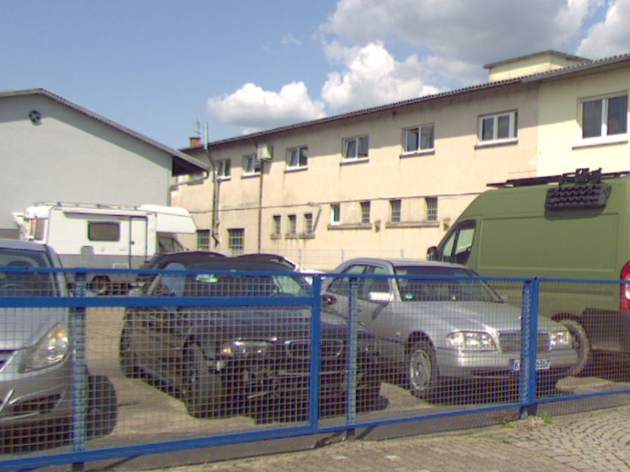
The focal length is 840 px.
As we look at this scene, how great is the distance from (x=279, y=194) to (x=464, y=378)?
105 ft

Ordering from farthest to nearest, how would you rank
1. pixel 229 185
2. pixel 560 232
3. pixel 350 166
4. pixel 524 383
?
pixel 229 185
pixel 350 166
pixel 560 232
pixel 524 383

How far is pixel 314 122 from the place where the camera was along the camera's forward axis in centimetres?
3630

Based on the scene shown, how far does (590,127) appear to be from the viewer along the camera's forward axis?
979 inches

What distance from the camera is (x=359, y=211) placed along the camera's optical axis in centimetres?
3441

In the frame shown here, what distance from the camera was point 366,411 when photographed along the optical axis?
7637mm

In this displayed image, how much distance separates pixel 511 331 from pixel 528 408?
0.80 meters

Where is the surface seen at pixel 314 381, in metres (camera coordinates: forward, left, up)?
(7.42, -0.01, -1.24)

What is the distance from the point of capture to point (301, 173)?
38360 mm

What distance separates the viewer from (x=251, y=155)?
4288 centimetres

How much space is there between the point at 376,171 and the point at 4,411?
28.9 meters

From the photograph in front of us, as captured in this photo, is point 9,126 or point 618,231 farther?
point 9,126

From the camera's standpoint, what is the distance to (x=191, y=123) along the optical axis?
60071 millimetres

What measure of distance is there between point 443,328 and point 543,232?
3.28 meters

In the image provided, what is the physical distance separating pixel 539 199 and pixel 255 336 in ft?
20.7

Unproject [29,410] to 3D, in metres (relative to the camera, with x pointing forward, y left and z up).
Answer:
(5.92, 1.88, -1.13)

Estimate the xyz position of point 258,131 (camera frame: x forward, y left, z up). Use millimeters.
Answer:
(40592, 2489, 4711)

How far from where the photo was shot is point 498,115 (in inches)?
1099

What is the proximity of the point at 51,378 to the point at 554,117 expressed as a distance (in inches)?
886

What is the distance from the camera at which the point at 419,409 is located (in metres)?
7.72

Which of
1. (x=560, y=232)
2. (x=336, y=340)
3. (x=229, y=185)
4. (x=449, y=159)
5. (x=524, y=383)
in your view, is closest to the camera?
(x=336, y=340)

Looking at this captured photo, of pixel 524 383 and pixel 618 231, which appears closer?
pixel 524 383
